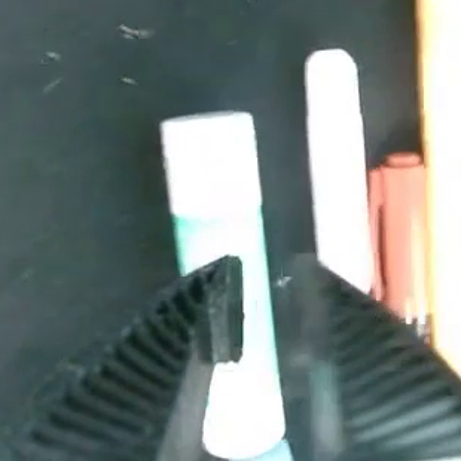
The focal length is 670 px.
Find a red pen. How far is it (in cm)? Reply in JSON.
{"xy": [399, 211], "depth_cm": 17.3}
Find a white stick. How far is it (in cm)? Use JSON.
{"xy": [336, 153], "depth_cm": 17.1}
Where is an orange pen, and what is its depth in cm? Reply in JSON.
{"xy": [448, 122], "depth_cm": 17.2}
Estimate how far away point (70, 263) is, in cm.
17.3
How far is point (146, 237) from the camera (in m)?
0.175
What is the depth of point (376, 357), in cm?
10.4
